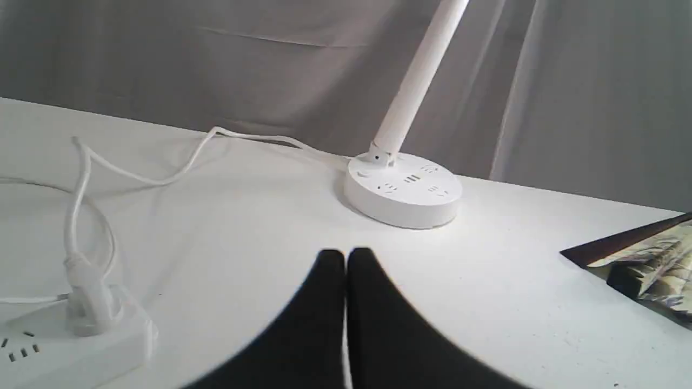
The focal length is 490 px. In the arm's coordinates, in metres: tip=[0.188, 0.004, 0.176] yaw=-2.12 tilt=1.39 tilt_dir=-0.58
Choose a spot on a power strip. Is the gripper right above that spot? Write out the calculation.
Power strip: pixel (65, 351)
Where the gripper would land: below the image
Gap right in the image ≈ -0.141 m
Gap up in the image ≈ 0.115 m
Image right, in the arm's axes = (cos(yaw), sin(yaw)) = (cos(-2.12), sin(-2.12)) = (-0.522, -0.853)
Image up, in the arm's axes = (-sin(yaw), cos(yaw)) = (0.853, -0.522)
Move = gap right * image right + gap up * image up = -0.141 * (-0.522, -0.853) + 0.115 * (0.853, -0.522) = (0.172, 0.060) m
New position = tip + move = (0.188, 0.004) + (0.172, 0.060) = (0.360, 0.064) m
Length of the move = sqrt(0.172^2 + 0.060^2) = 0.182 m
Lined up (within 0.02 m)? 0.182 >= 0.02, so no
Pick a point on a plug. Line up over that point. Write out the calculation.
Plug: pixel (87, 308)
Where the gripper would land: below the image
Gap right in the image ≈ -0.137 m
Gap up in the image ≈ 0.137 m
Image right, in the arm's axes = (cos(yaw), sin(yaw)) = (cos(-2.12), sin(-2.12)) = (-0.522, -0.853)
Image up, in the arm's axes = (-sin(yaw), cos(yaw)) = (0.853, -0.522)
Move = gap right * image right + gap up * image up = -0.137 * (-0.522, -0.853) + 0.137 * (0.853, -0.522) = (0.188, 0.045) m
New position = tip + move = (0.188, 0.004) + (0.188, 0.045) = (0.376, 0.049) m
Length of the move = sqrt(0.188^2 + 0.045^2) = 0.193 m
Lined up before moving (within 0.02 m)? 0.193 >= 0.02, so no
